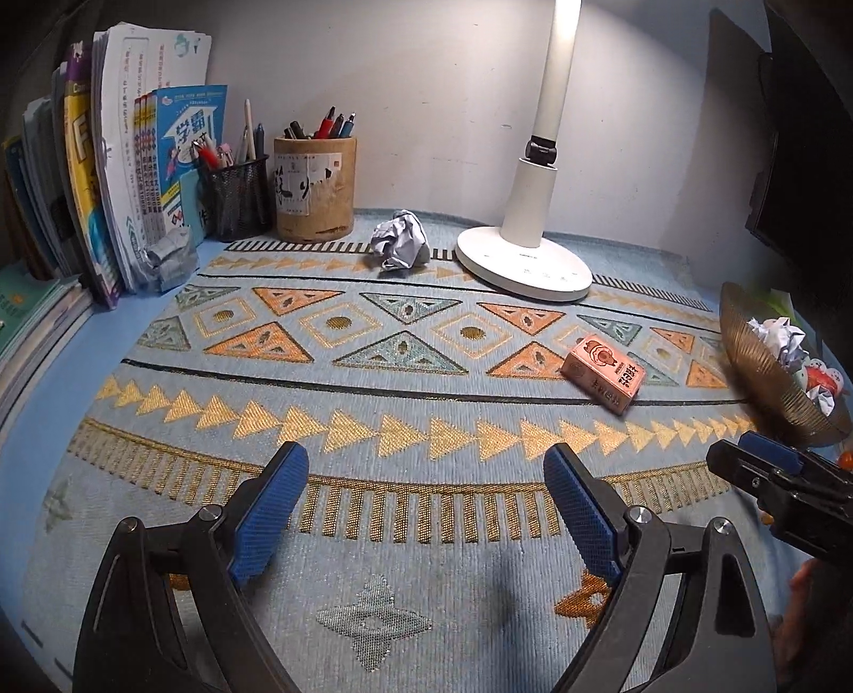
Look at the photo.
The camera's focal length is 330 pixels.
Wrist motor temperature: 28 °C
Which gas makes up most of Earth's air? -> Nitrogen
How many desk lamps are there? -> There is one desk lamp.
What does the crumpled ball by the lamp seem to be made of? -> It seems to be made of paper.
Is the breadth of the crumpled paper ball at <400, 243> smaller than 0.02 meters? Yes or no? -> No.
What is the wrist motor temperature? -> The wrist motor temperature is 28 °C.
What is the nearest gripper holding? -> It isn't holding anything; its jaws are open and empty.
